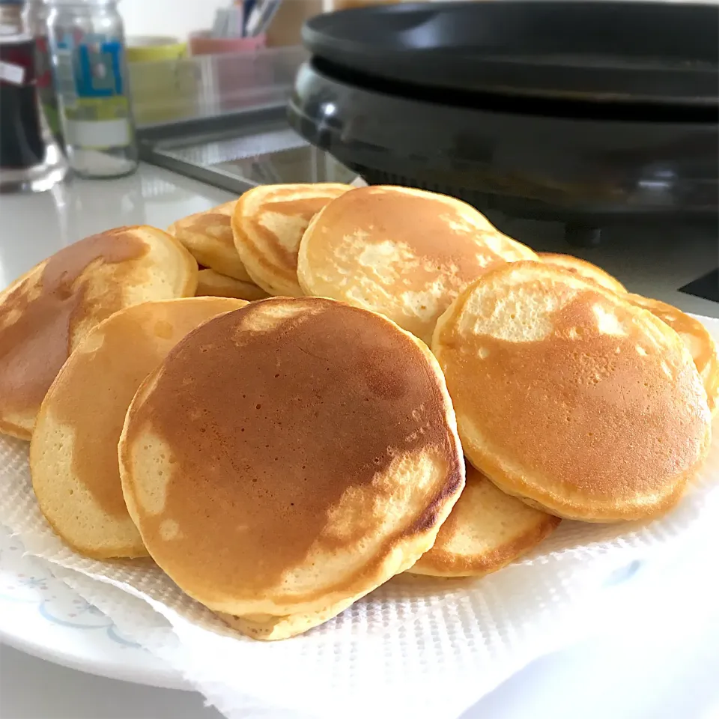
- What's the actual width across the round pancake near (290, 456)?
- 95 millimetres.
